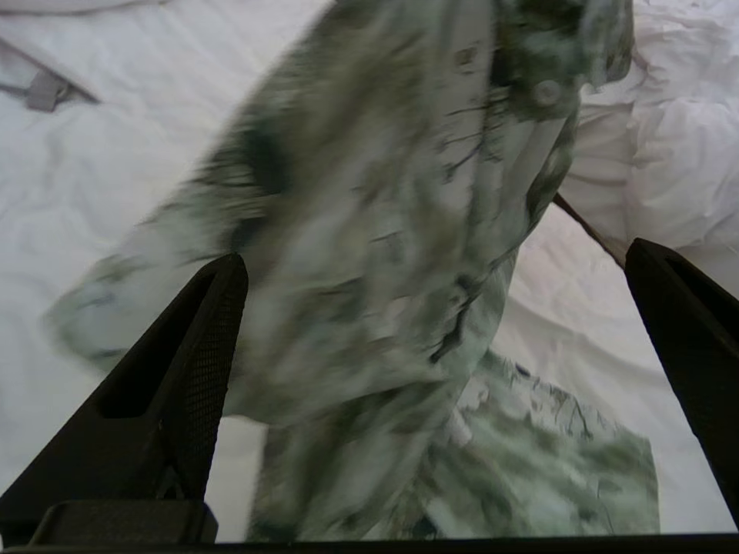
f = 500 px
Say whether the surface at (486,525) is located less than 20 centimeters from the camera that shot this. Yes or no?
no
Of the surface at (673,54) and the surface at (35,342), which sits deeper in the scene?
The surface at (673,54) sits farther back.
Between the surface at (232,55) and the surface at (13,328), which is at greater depth?
The surface at (232,55), by depth.
How far are the surface at (673,54) and the surface at (486,525) from each other?
It's about 103 centimeters.
From the surface at (587,385), how far is the surface at (35,342)?
Approximately 53 centimeters.
How far is the surface at (587,385) from me, looking through this camera?
Approximately 52 centimeters.
